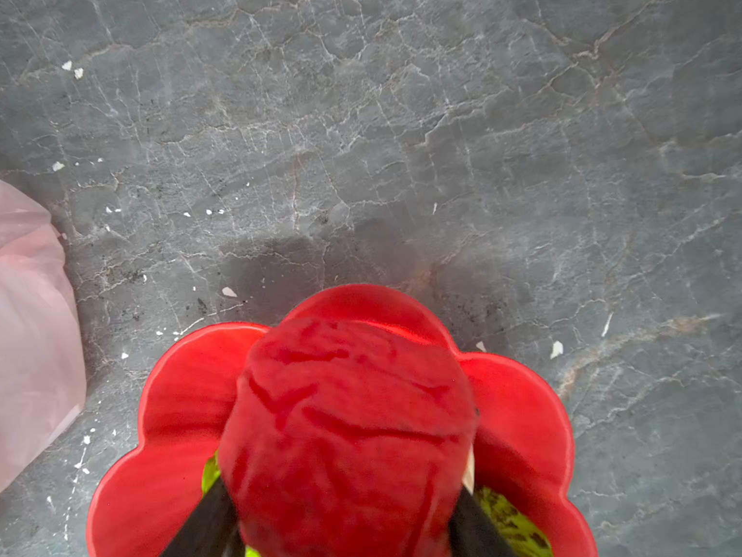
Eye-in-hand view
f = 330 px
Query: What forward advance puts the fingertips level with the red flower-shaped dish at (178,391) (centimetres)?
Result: 6.5 centimetres forward.
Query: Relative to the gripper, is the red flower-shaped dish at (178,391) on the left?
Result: yes
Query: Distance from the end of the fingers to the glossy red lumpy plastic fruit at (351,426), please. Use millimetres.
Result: My estimate: 32 millimetres.
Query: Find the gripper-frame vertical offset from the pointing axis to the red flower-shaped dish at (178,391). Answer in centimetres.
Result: Go 3.0 centimetres down.
